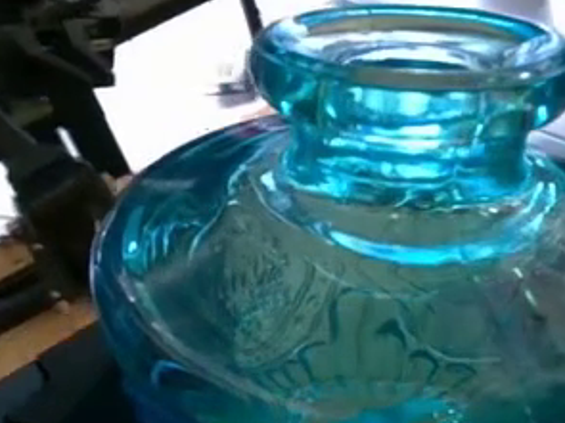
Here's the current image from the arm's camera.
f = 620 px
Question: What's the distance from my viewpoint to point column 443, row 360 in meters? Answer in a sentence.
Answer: Point column 443, row 360 has a depth from the camera of 0.060 metres.

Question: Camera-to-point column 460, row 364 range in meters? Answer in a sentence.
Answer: The range from the camera to point column 460, row 364 is 0.060 metres.

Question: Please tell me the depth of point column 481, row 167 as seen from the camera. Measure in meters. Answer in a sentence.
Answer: The distance from the camera to point column 481, row 167 is 0.069 metres.

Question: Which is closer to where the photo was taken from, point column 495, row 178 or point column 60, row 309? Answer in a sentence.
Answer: Between point column 60, row 309 and point column 495, row 178, the nearer to the camera turns out to be point column 495, row 178.

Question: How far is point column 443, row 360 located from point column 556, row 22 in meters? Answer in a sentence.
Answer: Taking depth into account, point column 443, row 360 and point column 556, row 22 are 2.983 metres apart.

